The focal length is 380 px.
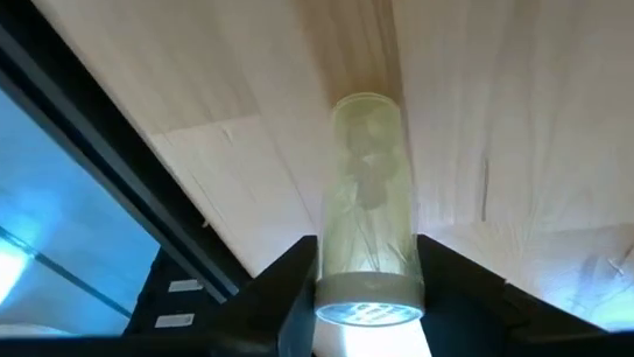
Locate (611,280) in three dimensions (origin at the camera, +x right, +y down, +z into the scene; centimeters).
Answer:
(14.7, 5.1, 17.9)

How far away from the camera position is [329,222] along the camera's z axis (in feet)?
0.317

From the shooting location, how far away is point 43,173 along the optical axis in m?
1.377

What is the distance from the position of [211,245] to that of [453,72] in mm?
141

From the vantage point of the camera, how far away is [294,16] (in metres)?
0.101

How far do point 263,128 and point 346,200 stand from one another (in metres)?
0.049

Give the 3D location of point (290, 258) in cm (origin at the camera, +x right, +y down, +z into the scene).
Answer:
(-0.6, 1.8, 8.7)

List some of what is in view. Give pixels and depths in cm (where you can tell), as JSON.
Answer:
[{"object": "pale ring", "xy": [365, 296]}, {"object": "pale yellow bottle", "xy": [365, 189], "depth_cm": 9.6}]

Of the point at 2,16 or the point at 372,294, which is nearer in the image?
the point at 372,294

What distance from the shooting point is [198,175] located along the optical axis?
0.502ft

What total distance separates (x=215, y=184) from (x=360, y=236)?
0.281ft

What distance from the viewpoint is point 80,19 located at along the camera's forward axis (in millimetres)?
109

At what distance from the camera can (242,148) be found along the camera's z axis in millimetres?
139

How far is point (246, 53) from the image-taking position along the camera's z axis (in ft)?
0.364

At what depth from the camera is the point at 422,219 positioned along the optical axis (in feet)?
0.520

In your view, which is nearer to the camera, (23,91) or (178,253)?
(23,91)

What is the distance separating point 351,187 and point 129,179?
0.320 feet

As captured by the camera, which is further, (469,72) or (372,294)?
(469,72)
